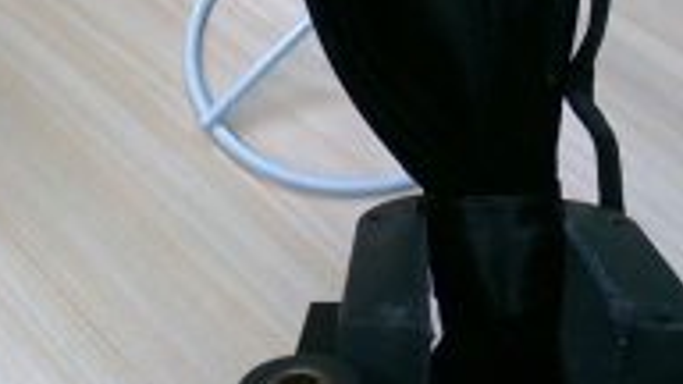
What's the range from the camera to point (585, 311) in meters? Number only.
0.08
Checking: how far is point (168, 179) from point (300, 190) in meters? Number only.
0.05
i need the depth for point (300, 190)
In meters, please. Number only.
0.28
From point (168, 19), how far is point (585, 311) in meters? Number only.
0.27
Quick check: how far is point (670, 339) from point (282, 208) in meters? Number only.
0.21
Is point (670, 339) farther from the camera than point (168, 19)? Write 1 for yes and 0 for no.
0
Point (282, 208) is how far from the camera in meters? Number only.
0.27
